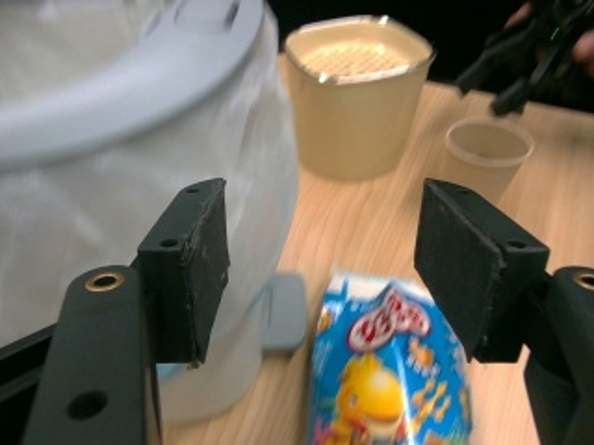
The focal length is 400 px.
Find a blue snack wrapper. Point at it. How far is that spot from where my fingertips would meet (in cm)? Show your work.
Where the fingertips would meet: at (331, 229), depth ≈ 11.2 cm
Blue snack wrapper: at (388, 397), depth ≈ 24.3 cm
Forward = object depth - fingertip depth = 24.3 - 11.2 = 13.1 cm
Right of the fingertips ≈ 4.7 cm
Down from the fingertips ≈ 10.4 cm
Total distance = √(forward² + right² + down²) = √(13.1² + 4.7² + 10.4²) = 17.4 cm
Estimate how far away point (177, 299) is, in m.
0.073
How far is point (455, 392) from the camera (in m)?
0.260
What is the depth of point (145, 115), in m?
0.115
